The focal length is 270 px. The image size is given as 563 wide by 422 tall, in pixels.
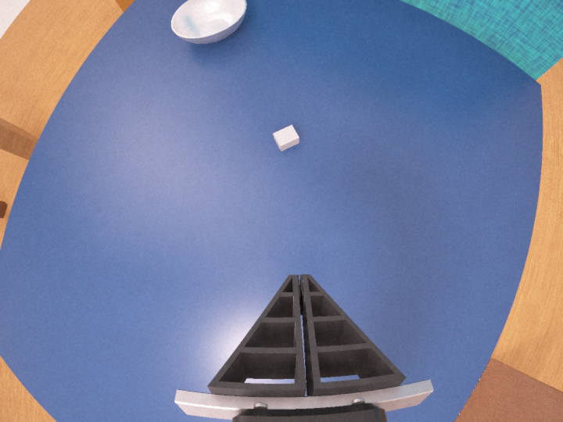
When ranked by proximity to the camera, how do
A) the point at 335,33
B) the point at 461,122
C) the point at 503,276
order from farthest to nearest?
the point at 335,33
the point at 461,122
the point at 503,276

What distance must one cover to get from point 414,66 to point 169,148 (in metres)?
0.477

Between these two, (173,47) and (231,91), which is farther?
(173,47)

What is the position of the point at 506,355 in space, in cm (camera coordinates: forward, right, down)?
(91.4, 114.3, 73.4)

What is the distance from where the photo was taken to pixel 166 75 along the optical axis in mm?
456

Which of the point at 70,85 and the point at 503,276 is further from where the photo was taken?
the point at 70,85

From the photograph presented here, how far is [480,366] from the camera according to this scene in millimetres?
337

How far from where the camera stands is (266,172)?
0.412 metres

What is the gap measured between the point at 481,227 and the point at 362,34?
1.384 feet

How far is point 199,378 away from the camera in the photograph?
0.368 m

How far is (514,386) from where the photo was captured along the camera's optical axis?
26.52 inches

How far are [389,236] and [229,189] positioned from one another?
0.830ft

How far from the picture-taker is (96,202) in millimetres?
425

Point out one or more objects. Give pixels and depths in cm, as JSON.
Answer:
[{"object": "block", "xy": [286, 137], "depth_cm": 39.6}, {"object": "bowl", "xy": [208, 19], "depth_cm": 46.8}]

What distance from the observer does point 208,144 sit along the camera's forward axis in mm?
425

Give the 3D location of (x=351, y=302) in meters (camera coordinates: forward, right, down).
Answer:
(0.374, 0.102, 0.133)

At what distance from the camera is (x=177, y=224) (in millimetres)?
408

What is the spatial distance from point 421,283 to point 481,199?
0.184 metres
